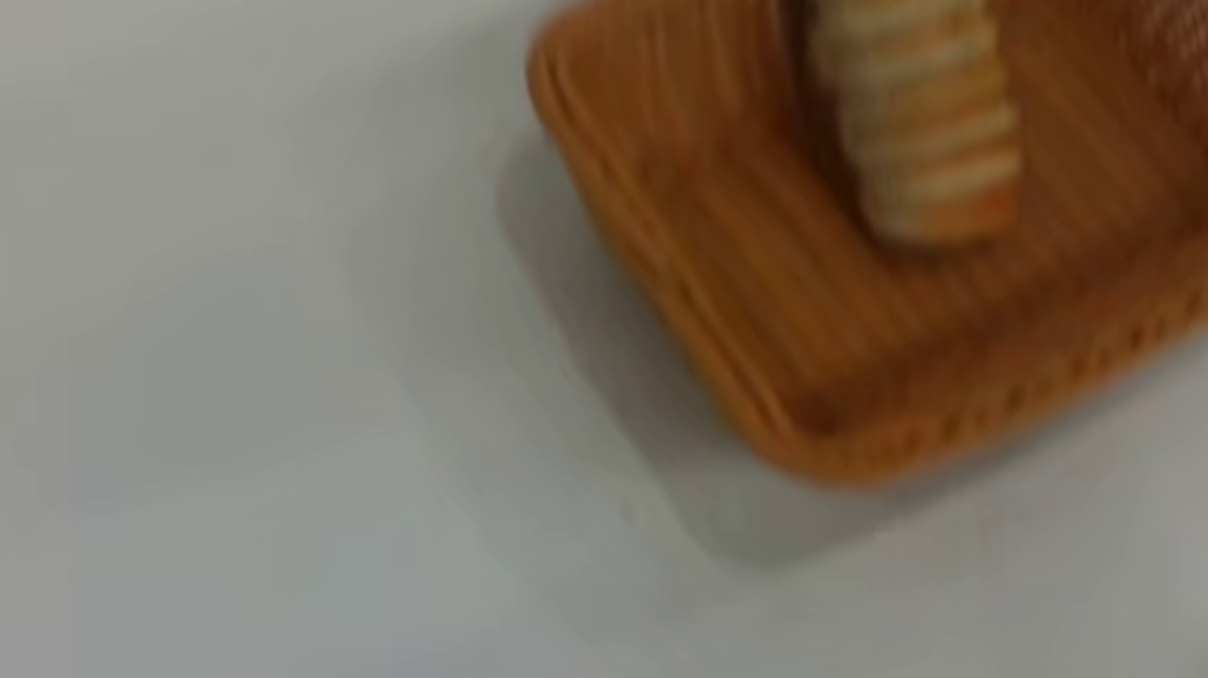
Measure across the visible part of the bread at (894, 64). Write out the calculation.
Real span ≈ 6.0 cm
Opposite edges: (826, 79), (998, 42)
Apparent span = √((998 − 826)² + (79 − 42)²) = 176 px
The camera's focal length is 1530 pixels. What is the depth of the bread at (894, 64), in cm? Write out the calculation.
Distance = focal length × real span / apparent span = 1530 × 6.0 / 176 = 52.2 cm
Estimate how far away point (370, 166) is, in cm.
59.6
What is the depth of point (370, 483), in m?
0.56
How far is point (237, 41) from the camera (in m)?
0.61
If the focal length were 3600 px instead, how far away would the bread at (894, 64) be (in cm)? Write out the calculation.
Distance = focal length × real span / apparent span = 3600 × 6.0 / 176 = 122.7 cm
